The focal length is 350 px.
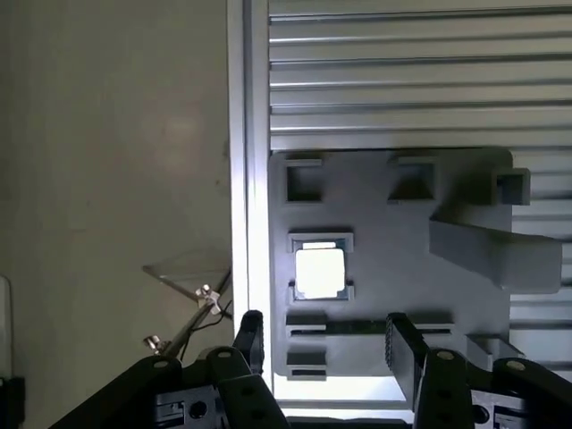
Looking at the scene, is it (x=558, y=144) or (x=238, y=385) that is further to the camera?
(x=558, y=144)

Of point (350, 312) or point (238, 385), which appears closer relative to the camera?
point (238, 385)

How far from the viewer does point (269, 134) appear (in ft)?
1.04

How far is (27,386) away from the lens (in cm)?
116.3

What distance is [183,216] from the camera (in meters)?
1.10

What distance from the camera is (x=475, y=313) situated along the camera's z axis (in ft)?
1.02

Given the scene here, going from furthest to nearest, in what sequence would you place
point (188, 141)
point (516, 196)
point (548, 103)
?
point (188, 141) → point (548, 103) → point (516, 196)

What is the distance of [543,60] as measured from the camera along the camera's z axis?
0.30 metres

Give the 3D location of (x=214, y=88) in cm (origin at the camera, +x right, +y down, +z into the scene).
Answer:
(-22.0, -39.9, 108.0)

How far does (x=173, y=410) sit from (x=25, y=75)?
138.6 centimetres

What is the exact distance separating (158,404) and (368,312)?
25.1 cm

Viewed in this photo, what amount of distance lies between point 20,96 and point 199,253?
0.76 m

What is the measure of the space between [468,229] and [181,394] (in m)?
0.20

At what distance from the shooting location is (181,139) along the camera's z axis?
1092 mm

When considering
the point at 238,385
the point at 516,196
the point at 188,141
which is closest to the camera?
the point at 238,385

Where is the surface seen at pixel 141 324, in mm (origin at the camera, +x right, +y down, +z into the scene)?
(-463, 343, 1127)

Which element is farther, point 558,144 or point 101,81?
point 101,81

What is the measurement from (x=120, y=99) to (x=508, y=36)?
1.09 m

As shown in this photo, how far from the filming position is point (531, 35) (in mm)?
301

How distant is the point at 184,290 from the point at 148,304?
0.912 feet

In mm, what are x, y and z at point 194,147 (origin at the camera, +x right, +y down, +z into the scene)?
(-283, -219, 1091)

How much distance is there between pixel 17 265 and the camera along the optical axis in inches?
44.96

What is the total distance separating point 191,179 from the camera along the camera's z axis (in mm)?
1095
